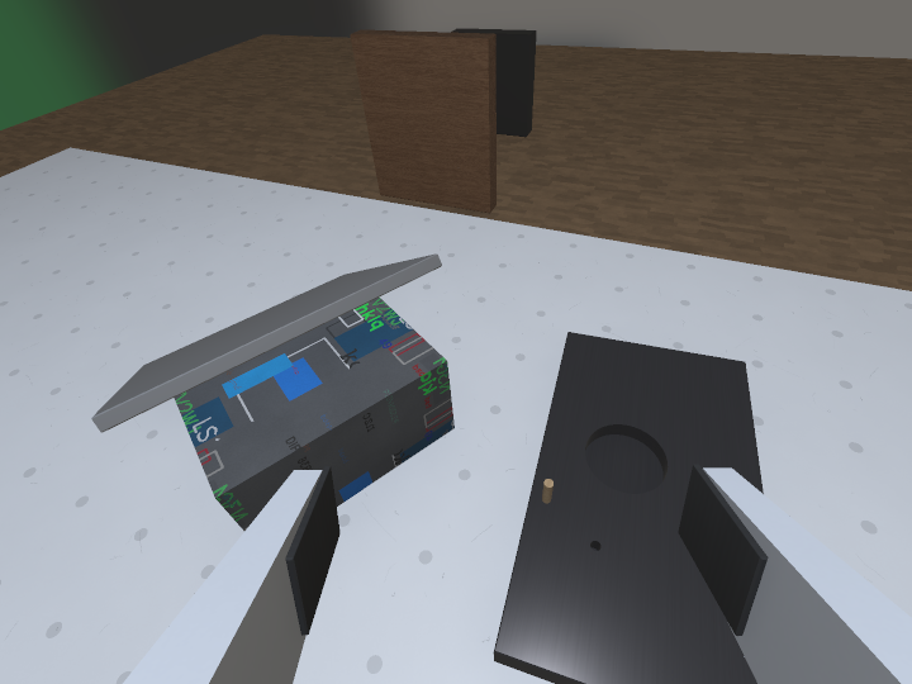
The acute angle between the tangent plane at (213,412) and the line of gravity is 90 degrees.
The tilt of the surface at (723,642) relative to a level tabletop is 0 degrees.
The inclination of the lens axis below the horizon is 44 degrees.
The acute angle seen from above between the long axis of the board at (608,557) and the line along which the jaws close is 72 degrees.
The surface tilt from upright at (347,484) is 0 degrees.
